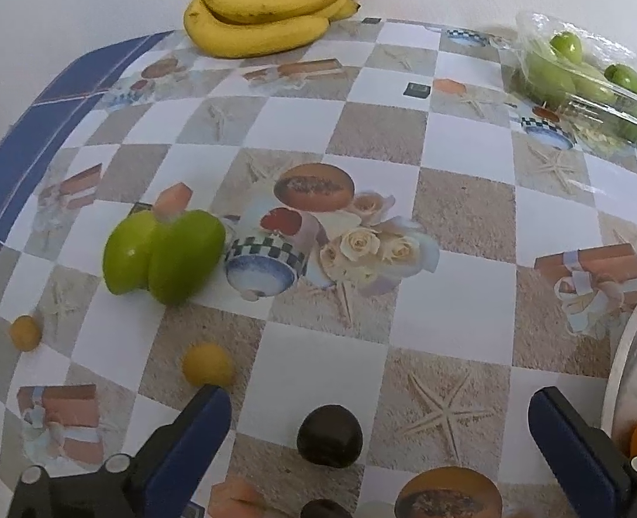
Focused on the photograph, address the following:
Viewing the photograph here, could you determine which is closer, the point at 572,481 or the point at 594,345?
the point at 572,481

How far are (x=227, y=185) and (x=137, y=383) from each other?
14.3cm

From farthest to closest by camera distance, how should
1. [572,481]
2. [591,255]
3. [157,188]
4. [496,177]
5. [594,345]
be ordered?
[157,188]
[496,177]
[591,255]
[594,345]
[572,481]

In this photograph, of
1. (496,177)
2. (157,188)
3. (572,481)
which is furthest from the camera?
(157,188)

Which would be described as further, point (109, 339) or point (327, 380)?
point (109, 339)

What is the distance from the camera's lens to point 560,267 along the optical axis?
0.18 meters

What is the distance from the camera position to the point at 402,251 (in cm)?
20.2

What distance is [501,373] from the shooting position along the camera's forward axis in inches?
6.32

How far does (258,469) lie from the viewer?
154 millimetres

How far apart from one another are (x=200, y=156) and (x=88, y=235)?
11.1 centimetres

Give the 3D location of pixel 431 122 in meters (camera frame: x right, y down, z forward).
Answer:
(0.083, -0.106, 0.252)

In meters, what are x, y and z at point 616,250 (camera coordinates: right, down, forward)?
(0.200, -0.010, 0.182)

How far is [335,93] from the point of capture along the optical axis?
28.3 cm

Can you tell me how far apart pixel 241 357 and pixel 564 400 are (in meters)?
0.15

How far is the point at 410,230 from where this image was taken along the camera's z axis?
20.8 cm

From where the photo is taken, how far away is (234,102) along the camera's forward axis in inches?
11.60

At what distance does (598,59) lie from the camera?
26.0 cm

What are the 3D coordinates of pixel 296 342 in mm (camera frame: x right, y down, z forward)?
(-12, 44, 185)

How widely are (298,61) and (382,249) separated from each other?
0.23m

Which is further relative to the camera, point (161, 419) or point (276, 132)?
point (276, 132)

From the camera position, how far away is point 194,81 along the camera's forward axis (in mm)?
330

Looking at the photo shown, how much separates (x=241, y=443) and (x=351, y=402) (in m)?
0.06

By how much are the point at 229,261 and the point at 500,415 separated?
0.574 feet
